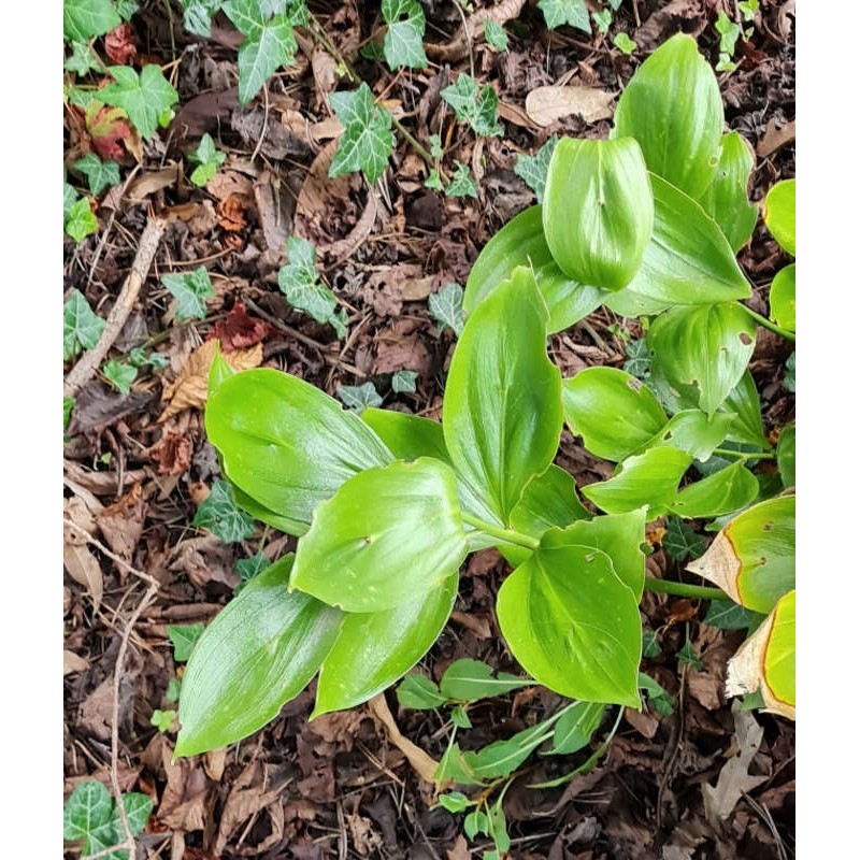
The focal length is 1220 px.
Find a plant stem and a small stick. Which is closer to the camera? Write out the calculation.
Plant stem: at (684, 589), depth ≈ 59.0 cm
Small stick: at (118, 309), depth ≈ 65.2 cm
Compare the depths: 59.0 < 65.2
Answer: plant stem
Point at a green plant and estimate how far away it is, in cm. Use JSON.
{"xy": [510, 444], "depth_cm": 51.1}
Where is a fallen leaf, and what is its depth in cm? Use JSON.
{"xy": [568, 103], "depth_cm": 67.2}
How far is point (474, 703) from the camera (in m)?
0.67
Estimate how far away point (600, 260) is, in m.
0.54
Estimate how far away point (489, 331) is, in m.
0.50
